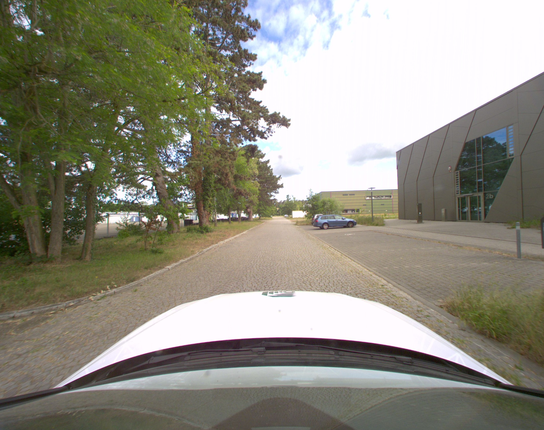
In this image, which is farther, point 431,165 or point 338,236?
point 431,165

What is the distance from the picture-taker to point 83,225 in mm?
7289

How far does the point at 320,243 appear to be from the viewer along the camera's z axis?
1129 cm

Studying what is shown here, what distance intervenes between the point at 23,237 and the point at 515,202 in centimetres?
2743

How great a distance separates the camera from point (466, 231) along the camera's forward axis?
12.6 m

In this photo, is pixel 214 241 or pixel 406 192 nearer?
pixel 214 241

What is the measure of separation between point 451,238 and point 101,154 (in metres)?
14.2

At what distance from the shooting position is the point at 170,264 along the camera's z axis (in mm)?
6749

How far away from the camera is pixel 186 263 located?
24.1 ft

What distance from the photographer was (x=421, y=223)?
20.2m

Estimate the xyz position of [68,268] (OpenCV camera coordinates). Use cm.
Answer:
(-592, 155, 581)

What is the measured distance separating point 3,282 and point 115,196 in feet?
9.64

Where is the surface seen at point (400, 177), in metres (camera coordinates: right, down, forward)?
(17.97, -5.18, 29.30)

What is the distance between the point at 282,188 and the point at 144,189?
38886 millimetres

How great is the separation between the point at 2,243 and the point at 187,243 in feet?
19.4

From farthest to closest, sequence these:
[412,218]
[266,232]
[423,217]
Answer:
[412,218] > [423,217] > [266,232]

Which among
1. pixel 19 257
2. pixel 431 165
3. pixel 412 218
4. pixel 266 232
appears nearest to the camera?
pixel 19 257

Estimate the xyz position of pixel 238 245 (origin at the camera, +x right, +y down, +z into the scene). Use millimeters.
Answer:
(-1991, 1681, 10848)

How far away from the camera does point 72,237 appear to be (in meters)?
7.61

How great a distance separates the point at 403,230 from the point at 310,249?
9.93m

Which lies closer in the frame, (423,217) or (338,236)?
(338,236)

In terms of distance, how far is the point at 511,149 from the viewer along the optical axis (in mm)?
15315

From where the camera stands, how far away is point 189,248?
9304 mm
